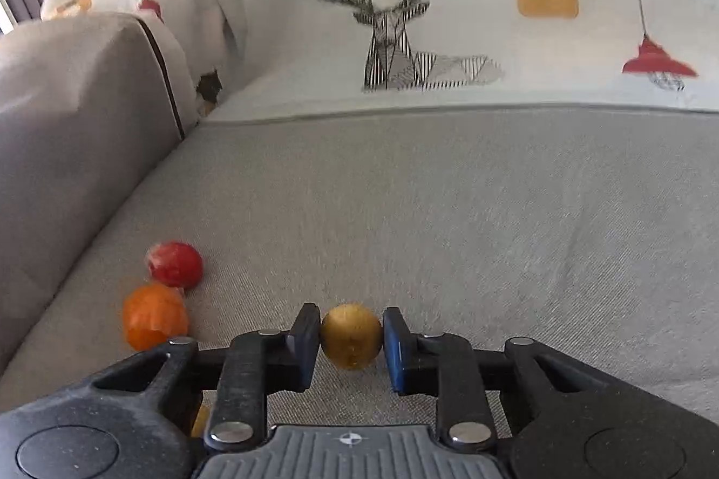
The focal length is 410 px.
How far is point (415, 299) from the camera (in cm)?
19.2
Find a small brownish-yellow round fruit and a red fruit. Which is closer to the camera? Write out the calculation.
Small brownish-yellow round fruit: at (351, 332), depth ≈ 12.8 cm
Red fruit: at (174, 264), depth ≈ 21.6 cm
Comparison: 12.8 < 21.6
Closer: small brownish-yellow round fruit
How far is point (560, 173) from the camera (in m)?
0.221
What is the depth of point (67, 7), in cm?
33.7
